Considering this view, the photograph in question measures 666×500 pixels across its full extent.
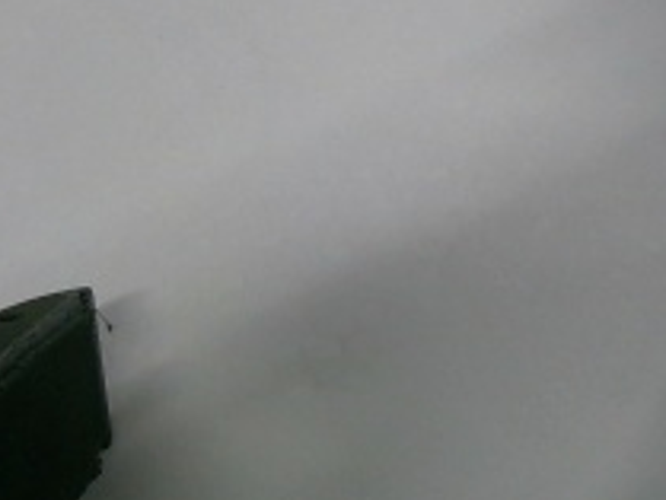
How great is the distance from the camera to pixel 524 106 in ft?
0.399

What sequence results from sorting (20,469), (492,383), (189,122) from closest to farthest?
1. (20,469)
2. (492,383)
3. (189,122)

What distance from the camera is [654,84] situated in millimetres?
115

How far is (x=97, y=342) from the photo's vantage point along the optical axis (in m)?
0.087

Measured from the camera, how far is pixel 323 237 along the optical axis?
0.325ft

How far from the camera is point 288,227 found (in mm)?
100

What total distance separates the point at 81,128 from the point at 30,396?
0.168ft

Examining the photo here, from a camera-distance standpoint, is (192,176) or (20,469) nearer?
(20,469)

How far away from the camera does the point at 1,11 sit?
14.4 centimetres

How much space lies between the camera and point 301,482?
0.087m

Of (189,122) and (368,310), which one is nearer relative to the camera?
(368,310)

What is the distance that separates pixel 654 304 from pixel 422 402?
1.38 inches

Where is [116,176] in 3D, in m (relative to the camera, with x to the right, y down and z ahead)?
(-0.032, -0.011, 0.104)

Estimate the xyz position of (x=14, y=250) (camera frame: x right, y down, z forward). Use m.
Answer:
(-0.045, 0.000, 0.100)

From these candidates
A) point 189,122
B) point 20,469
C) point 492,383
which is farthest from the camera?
point 189,122

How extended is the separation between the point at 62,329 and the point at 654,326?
0.246ft

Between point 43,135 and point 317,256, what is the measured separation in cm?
4.7

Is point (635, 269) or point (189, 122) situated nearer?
point (635, 269)

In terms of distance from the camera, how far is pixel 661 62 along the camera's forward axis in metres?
0.123

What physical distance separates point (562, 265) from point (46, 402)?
0.067 meters

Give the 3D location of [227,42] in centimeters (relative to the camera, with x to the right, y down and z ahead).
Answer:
(-2.0, -4.0, 13.7)

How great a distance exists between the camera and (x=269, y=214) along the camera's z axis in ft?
0.331

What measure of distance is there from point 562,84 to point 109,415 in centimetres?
9.3
